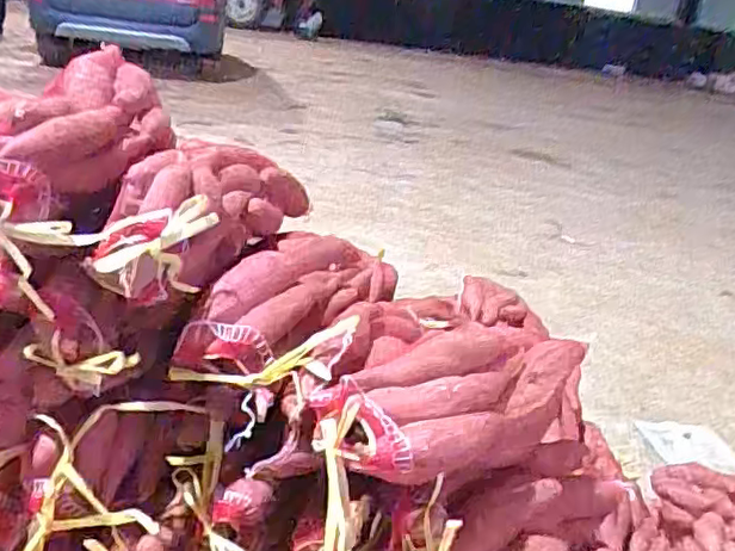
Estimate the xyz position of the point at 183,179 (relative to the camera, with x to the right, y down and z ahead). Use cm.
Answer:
(-18.6, -9.7, 70.9)

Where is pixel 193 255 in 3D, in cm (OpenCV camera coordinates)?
(-17.8, -2.0, 72.0)

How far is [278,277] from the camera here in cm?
74.6

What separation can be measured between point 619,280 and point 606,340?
0.68 metres

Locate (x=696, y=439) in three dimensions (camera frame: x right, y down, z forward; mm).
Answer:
(798, 398, 1704)

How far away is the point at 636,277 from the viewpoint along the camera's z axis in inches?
108.22

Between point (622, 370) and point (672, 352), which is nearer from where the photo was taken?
point (622, 370)

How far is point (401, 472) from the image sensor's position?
575mm

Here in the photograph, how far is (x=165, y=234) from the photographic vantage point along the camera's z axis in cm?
64.4

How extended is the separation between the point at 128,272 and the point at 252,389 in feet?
0.54

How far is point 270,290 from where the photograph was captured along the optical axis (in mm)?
734

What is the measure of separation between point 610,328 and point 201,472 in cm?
171.0

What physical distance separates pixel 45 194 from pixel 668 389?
5.871ft

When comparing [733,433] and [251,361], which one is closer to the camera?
[251,361]

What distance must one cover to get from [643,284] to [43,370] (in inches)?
93.65

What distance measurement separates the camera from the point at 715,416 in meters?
1.91

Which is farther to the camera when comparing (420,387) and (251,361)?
(251,361)

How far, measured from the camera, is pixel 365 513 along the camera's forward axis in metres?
0.68

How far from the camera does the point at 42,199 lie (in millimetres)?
639

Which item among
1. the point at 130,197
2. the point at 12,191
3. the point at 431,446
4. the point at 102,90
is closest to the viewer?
the point at 431,446

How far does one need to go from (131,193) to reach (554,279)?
2.18 metres

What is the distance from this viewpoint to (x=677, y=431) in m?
1.71

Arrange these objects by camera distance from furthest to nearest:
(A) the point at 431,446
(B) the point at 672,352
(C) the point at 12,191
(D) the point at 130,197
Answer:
1. (B) the point at 672,352
2. (D) the point at 130,197
3. (C) the point at 12,191
4. (A) the point at 431,446
